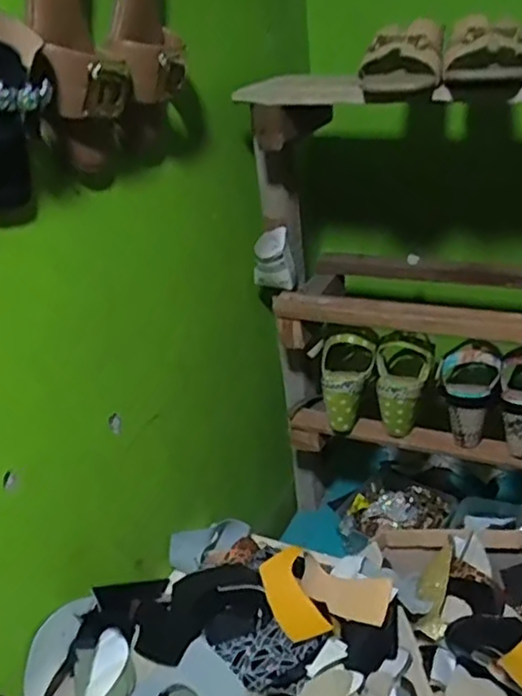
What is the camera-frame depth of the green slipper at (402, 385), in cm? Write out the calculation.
Edge pixels: (401, 333), (401, 438)
Physical size across the view ≈ 15.2 cm
Size in the image = 438 − 333 = 105 px
Focal length ≈ 650 px
Depth = focal length × physical size / size in the image = 650 × 15.2 / 105 = 94.1 cm
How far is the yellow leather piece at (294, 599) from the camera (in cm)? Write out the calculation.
Edge pixels: (277, 552), (312, 640)
Physical size across the view ≈ 10.2 cm
Size in the image = √((312 − 277)² + (640 − 552)²) = 95 px
Depth = focal length × physical size / size in the image = 650 × 10.2 / 95 = 69.8 cm
